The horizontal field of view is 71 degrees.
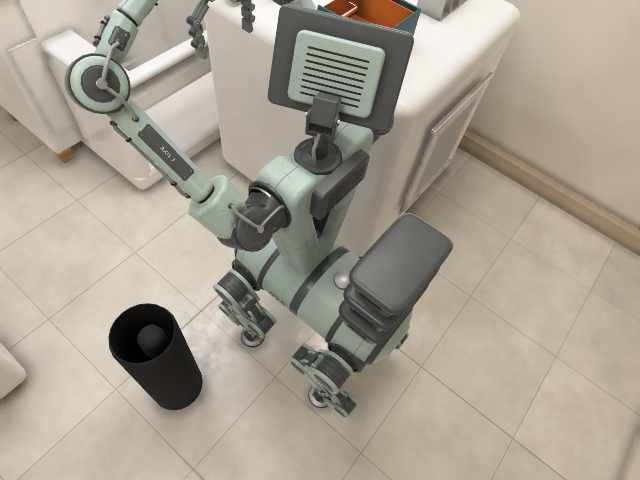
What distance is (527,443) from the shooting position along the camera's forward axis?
1.620 meters

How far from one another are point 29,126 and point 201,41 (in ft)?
5.332

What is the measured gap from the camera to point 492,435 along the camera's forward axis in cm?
162.4

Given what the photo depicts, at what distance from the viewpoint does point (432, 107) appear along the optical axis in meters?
1.377

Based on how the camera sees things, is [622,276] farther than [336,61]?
Yes

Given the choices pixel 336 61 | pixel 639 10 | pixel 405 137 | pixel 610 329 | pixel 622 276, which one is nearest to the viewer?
pixel 336 61

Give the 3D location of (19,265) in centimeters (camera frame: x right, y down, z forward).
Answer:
(-121.8, 10.3, 181.3)

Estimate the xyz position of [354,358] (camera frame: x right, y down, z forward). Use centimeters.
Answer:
(9.3, 32.0, 120.8)

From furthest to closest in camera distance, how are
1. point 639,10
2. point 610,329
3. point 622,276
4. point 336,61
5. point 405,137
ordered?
point 622,276 > point 610,329 > point 639,10 > point 405,137 > point 336,61

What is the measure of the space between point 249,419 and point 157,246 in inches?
32.50

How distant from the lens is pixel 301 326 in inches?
70.16

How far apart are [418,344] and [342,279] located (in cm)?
71.5

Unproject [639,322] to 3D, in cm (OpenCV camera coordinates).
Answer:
(137.8, 35.6, 193.0)

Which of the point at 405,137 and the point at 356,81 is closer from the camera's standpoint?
the point at 356,81

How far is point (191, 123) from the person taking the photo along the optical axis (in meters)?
2.185

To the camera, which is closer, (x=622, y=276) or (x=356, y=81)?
(x=356, y=81)

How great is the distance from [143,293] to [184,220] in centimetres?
37.8

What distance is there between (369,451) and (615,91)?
1.689 metres

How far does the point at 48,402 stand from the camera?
5.086ft

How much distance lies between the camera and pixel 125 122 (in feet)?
2.336

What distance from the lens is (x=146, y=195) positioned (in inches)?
80.87

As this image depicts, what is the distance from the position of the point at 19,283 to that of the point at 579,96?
242.1 centimetres

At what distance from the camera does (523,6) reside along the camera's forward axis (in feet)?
5.948
